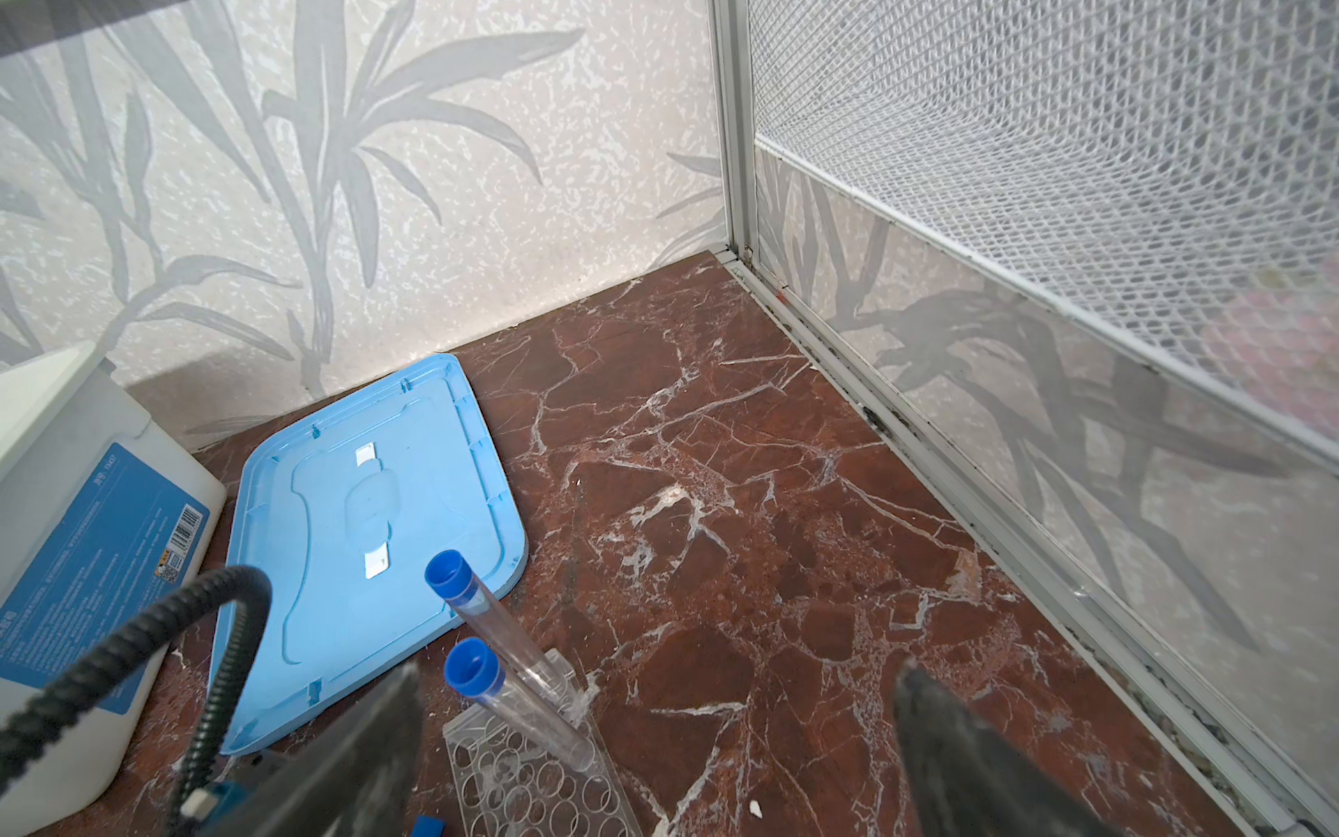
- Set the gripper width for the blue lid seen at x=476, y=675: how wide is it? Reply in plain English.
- Maybe 0.7 inches.
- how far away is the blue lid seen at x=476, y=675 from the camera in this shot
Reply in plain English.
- That's 6.4 inches.
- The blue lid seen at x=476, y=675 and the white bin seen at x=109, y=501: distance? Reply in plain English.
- About 17.1 inches, straight-line.
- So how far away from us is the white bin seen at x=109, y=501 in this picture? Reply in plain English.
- That's 14.9 inches.
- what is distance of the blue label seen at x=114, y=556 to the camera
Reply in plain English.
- It's about 14.6 inches away.
